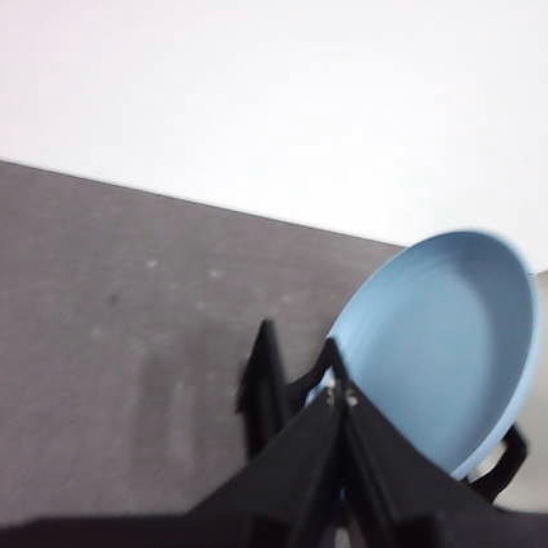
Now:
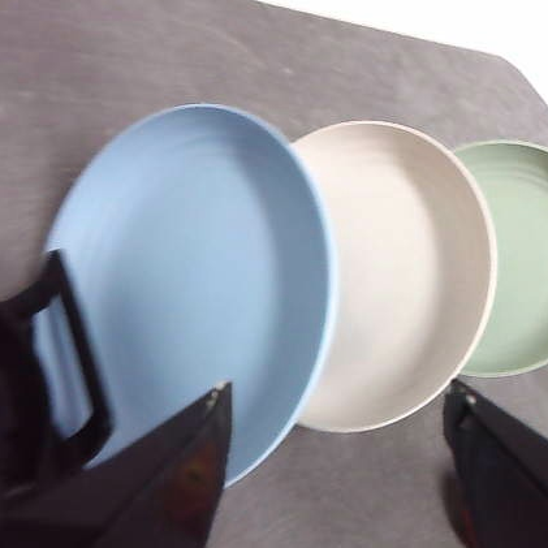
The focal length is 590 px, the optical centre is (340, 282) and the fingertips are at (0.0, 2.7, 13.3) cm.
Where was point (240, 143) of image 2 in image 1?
[470, 261]
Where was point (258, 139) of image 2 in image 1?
[488, 253]
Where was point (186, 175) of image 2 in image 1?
[427, 289]
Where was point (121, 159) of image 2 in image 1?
[378, 284]
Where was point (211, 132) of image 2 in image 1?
[448, 255]
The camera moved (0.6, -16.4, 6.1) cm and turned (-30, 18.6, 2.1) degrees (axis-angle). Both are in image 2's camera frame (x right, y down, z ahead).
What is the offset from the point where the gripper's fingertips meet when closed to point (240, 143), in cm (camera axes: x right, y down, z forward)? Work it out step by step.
Same point in image 1: (470, 261)
Lens distortion: small
With the camera's turn undone = (470, 261) rotated by (30, -18.6, -2.1) degrees = (270, -88)
Disparity in y = -88 - 143 = -231 px
Pixels from centre = -88 - 282 = -370 px
Depth = (focal length · move down - pixels from centre · move ahead) / disparity = (590 · (-16.4) - (-370) · 6.1) / (-231) = (-9676 - (-2257)) / (-231) = -7419 / (-231) = 32.1 cm
Right of the camera = (x - centre x) · depth / focal length = (240 - 340) · 32.1 / 590 = -5.4 cm
Down from the camera = (y - centre y) · depth / focal length = (143 - 282) · 32.1 / 590 = -7.6 cm
From the fingertips = (right, down, depth) - fingertips = (-5.4, -7.6, 32.1) - (0.0, 2.7, 13.3) = (-5.4, -10.3, 18.8) cm
Is that point where the fingertips would close? no
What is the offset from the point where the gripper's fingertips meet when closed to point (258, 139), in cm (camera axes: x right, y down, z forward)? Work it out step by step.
Same point in image 1: (488, 253)
Lens distortion: small
With the camera's turn undone = (488, 253) rotated by (30, -18.6, -2.1) degrees = (290, -98)
Disparity in y = -98 - 139 = -237 px
Pixels from centre = -98 - 282 = -380 px
Depth = (focal length · move down - pixels from centre · move ahead) / disparity = (590 · (-16.4) - (-380) · 6.1) / (-237) = (-9676 - (-2318)) / (-237) = -7358 / (-237) = 31.0 cm
Right of the camera = (x - centre x) · depth / focal length = (258 - 340) · 31.0 / 590 = -4.3 cm
Down from the camera = (y - centre y) · depth / focal length = (139 - 282) · 31.0 / 590 = -7.5 cm
From the fingertips = (right, down, depth) - fingertips = (-4.3, -7.5, 31.0) - (0.0, 2.7, 13.3) = (-4.3, -10.2, 17.7) cm
Is that point where the fingertips would close? no
